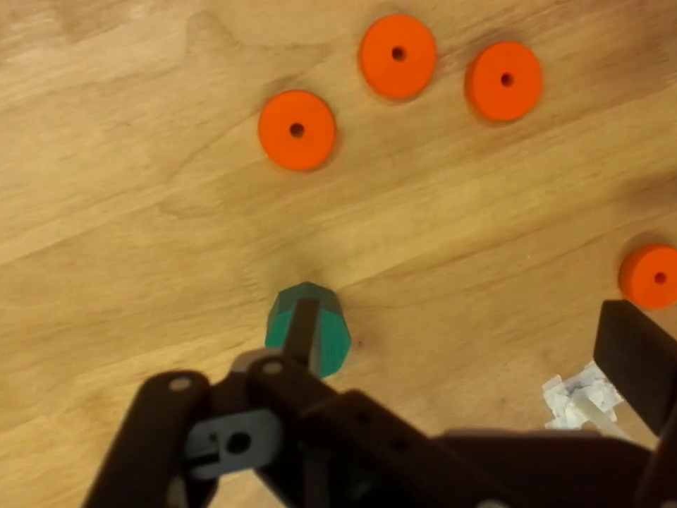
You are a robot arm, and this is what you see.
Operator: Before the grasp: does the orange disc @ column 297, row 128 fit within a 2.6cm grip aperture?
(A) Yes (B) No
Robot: B
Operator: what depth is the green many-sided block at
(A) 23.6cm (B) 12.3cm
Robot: A
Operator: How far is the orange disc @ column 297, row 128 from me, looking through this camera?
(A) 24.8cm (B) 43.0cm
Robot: A
